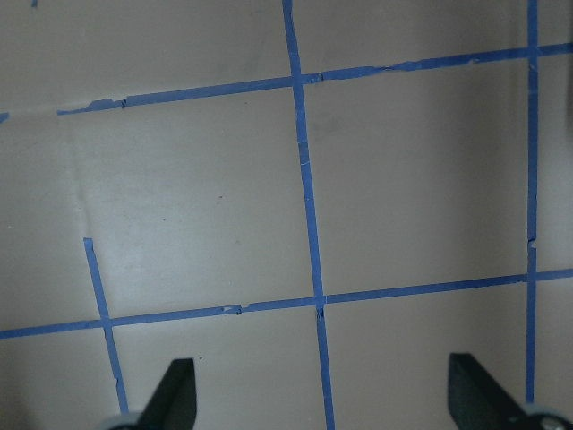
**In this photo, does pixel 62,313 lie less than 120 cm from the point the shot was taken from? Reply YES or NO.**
YES.

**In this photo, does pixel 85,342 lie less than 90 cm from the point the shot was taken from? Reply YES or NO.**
YES.

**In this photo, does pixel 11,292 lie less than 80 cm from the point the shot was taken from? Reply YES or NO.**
YES.

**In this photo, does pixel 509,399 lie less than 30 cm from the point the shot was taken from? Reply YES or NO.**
YES.

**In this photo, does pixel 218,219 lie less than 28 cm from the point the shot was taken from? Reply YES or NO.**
NO.

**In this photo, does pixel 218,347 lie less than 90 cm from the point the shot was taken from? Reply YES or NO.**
YES.

